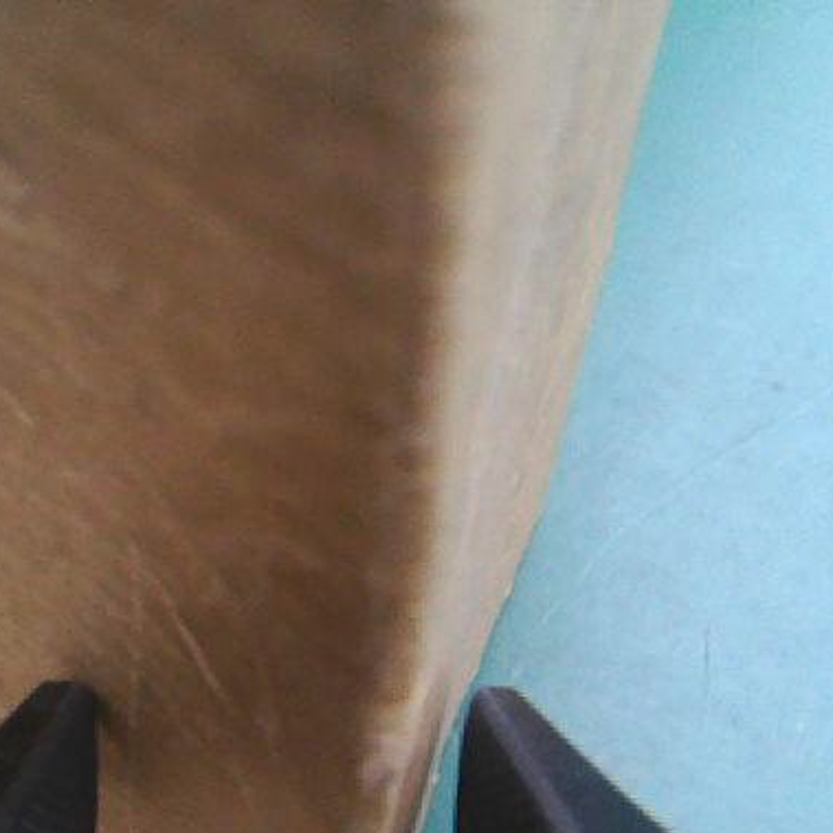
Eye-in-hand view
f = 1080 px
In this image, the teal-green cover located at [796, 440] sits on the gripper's right.
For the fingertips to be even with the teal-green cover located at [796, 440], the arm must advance 9 cm.
